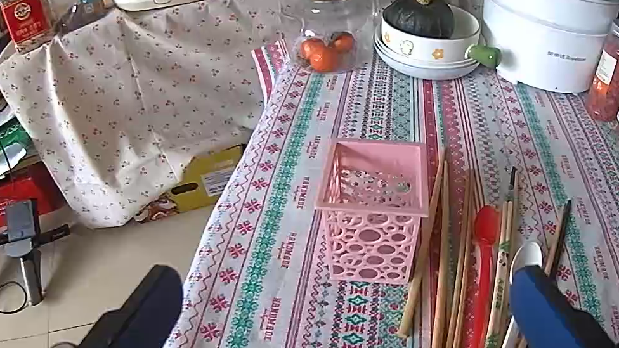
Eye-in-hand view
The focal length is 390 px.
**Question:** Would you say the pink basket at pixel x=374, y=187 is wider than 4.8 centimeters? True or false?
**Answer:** True.

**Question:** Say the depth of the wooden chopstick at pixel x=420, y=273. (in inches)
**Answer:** 12.6 inches, roughly.

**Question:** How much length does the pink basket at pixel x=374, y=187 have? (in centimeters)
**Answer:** around 11.6 centimeters

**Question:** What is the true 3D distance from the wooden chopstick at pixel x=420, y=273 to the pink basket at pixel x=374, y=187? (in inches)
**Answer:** 3.3 inches

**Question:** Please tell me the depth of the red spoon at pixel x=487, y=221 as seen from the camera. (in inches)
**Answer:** 14.1 inches, roughly.

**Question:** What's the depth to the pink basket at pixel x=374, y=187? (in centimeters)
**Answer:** It's 33.5 centimeters away.

